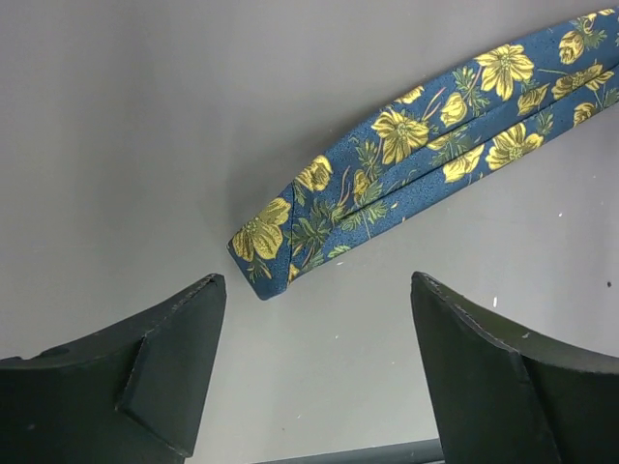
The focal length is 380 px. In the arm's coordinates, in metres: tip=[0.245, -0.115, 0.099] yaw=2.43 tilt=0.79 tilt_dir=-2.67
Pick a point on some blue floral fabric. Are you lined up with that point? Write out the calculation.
Blue floral fabric: at (474, 120)
Going straight down, the gripper lands at: (292, 263)
Gap right in the picture ≈ 0.142 m
Gap up in the picture ≈ 0.079 m
Picture right, in the arm's axes = (cos(yaw), sin(yaw)) = (cos(2.43), sin(2.43)) = (-0.757, 0.653)
Picture up, in the arm's axes = (-sin(yaw), cos(yaw)) = (-0.653, -0.757)
Move = gap right × picture right + gap up × picture up = 0.142 × (-0.757, 0.653) + 0.079 × (-0.653, -0.757) = (-0.159, 0.033) m
Goal = tip + move = (0.245, -0.115) + (-0.159, 0.033) = (0.086, -0.082) m
Length of the move = √((-0.159)² + 0.033²) = 0.162 m
Lined up (within 0.02 m)? 0.162 ≥ 0.02, so no
